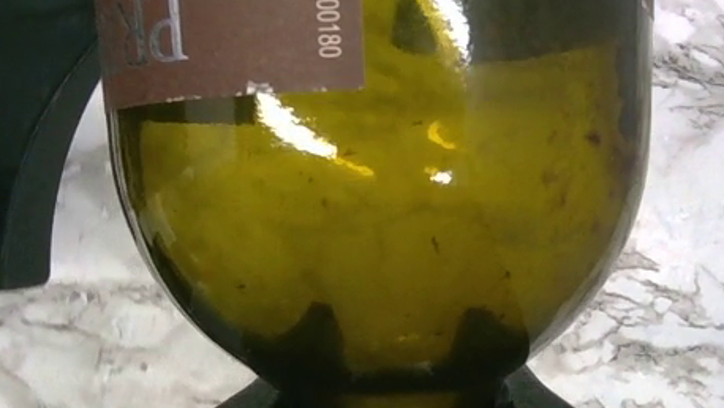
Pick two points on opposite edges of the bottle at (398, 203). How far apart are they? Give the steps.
Real size ≈ 6.6 cm
Edge pixels: (124, 203), (636, 203)
Apparent size = 636 - 124 = 512 px
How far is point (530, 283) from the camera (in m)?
0.082
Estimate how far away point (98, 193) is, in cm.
40.1
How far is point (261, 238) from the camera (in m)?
0.077
